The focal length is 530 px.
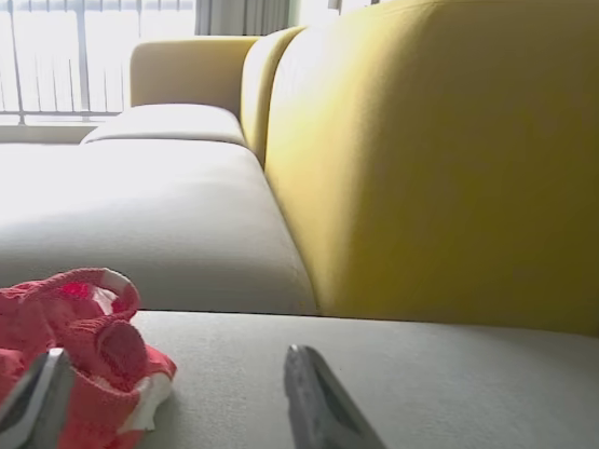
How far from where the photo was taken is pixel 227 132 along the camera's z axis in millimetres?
1736

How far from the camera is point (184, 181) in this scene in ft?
3.319

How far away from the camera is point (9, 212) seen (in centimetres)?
78.7

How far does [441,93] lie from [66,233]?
48.9cm

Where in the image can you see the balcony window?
[39,7]

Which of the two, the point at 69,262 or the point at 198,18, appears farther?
the point at 198,18

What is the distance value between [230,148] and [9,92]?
2621mm

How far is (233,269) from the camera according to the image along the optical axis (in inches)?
26.65

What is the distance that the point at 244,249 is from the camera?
2.350ft

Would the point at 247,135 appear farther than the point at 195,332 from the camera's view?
Yes

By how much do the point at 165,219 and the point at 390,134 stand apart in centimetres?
35.6

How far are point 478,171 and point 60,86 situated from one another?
3358 mm

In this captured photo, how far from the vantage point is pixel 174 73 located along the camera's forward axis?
2527 millimetres

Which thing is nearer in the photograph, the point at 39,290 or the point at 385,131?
the point at 39,290

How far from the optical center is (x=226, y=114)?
217.9cm

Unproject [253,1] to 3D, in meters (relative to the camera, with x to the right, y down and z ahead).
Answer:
(-0.276, -1.292, 3.258)

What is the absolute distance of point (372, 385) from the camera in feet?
1.304

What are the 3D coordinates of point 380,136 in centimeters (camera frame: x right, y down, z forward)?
(7.9, -8.8, 59.3)
